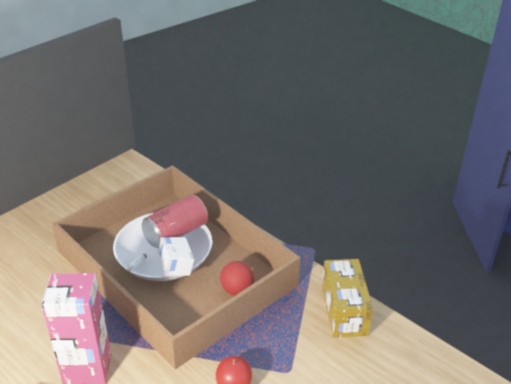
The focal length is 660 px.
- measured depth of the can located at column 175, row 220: 4 ft
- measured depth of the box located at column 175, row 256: 4 ft
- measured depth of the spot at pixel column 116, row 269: 4 ft
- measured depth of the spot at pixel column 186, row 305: 4 ft
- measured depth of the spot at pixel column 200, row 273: 4 ft
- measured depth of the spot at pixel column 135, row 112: 10 ft
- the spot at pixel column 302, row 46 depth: 12 ft
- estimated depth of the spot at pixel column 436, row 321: 7 ft
